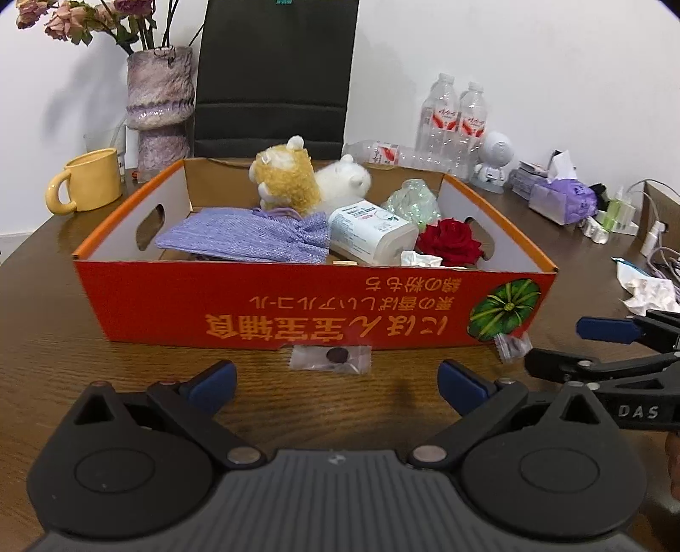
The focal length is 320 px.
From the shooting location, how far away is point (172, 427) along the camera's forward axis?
7.1 centimetres

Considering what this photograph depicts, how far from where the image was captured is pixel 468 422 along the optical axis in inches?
2.83

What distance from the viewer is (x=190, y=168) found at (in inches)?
13.04

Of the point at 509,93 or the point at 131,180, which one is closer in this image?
the point at 131,180

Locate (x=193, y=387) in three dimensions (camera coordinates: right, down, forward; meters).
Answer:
(-0.052, 0.037, 0.102)

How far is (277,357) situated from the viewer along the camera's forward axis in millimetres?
201

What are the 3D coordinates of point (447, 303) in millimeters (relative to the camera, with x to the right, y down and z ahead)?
(68, 12, 192)

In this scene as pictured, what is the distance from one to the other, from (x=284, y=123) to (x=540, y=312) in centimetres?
45.8

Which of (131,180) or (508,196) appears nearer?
(131,180)

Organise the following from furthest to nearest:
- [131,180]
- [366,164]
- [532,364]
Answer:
[131,180], [366,164], [532,364]

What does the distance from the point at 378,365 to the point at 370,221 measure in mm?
134

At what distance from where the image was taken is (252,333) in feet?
0.627

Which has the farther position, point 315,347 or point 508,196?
point 508,196

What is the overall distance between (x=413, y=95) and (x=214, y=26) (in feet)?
1.346

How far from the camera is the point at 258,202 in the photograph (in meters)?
0.369

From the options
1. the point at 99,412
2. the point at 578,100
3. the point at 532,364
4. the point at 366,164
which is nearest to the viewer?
the point at 99,412

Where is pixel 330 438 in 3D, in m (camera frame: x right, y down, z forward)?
(-0.004, 0.084, 0.159)

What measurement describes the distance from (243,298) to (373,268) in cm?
7.3

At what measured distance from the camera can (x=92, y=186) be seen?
0.351 m

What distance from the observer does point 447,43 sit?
487mm

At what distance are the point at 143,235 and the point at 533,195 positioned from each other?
2.180 ft

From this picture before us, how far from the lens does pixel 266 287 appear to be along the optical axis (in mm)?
169

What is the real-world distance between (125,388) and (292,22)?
53.4cm
